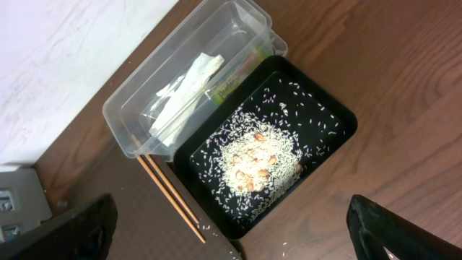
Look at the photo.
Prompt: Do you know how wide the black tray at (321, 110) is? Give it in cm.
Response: ~19.0 cm

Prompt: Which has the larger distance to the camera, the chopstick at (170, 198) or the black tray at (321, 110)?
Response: The chopstick

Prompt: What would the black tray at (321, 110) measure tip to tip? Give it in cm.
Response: ~28.8 cm

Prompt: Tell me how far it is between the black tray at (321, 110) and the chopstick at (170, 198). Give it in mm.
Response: ~320 mm

